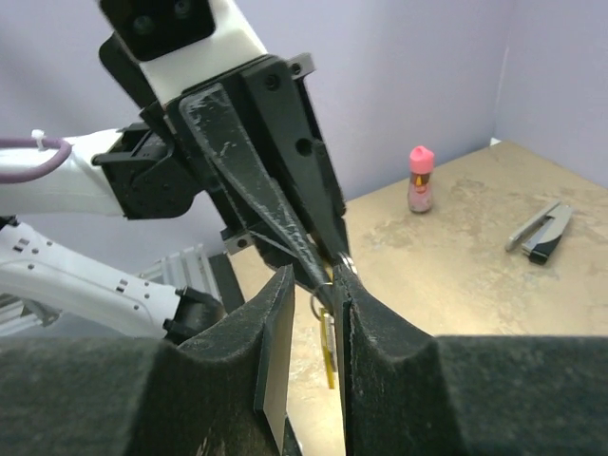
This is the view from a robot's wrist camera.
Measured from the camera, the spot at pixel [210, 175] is 19.2 cm away.
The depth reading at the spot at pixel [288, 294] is 12.7 cm.
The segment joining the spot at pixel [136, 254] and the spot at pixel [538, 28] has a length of 90.0 cm.
